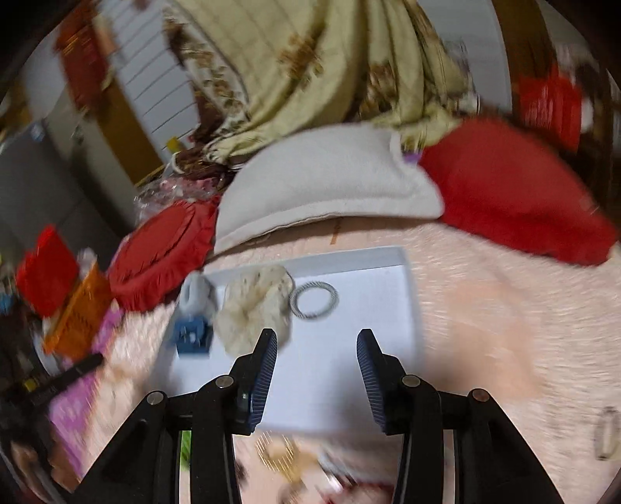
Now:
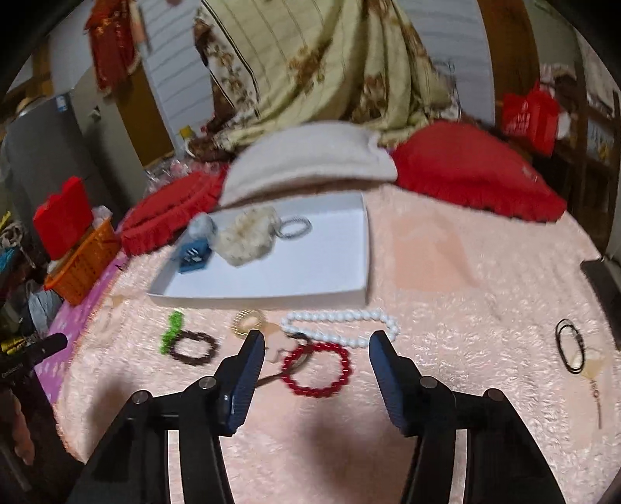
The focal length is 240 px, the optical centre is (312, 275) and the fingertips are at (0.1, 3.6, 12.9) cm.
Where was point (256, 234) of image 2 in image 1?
[266, 319]
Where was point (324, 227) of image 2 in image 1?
[356, 300]
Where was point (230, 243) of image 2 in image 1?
[234, 335]
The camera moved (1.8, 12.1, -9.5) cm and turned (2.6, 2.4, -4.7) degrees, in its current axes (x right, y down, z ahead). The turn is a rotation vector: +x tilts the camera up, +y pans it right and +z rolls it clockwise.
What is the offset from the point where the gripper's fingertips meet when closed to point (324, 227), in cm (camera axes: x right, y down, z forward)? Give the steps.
Same point in image 1: (356, 300)
Lens distortion: small
With the camera's turn undone = (356, 300) rotated by (-2.6, -2.4, 4.7) degrees = (343, 314)
Shift in y = 314 - 227 = 87 px
Pixels from centre = 314 - 275 = 39 px
Depth = (focal length · move down - pixels from centre · move ahead) / shift = (240 · 12.1 - 39 · (-9.5)) / 87 = (2904 - (-370.5)) / 87 = 3274.5 / 87 = 37.6 cm
Right of the camera = (x - centre x) · depth / focal length = (324 - 312) · 37.6 / 240 = 1.9 cm
Down from the camera = (y - centre y) · depth / focal length = (227 - 275) · 37.6 / 240 = -7.5 cm
Offset = (right, down, depth) - fingertips = (1.9, -7.5, 37.6) - (0.1, 3.6, 12.9) = (1.8, -11.1, 24.7) cm
Between the fingers? no
